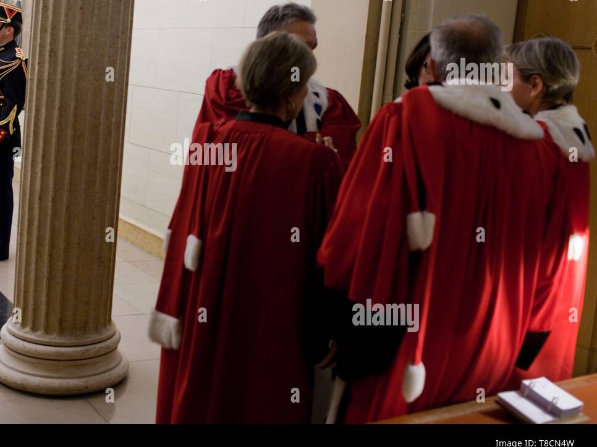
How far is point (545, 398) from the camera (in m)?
1.71
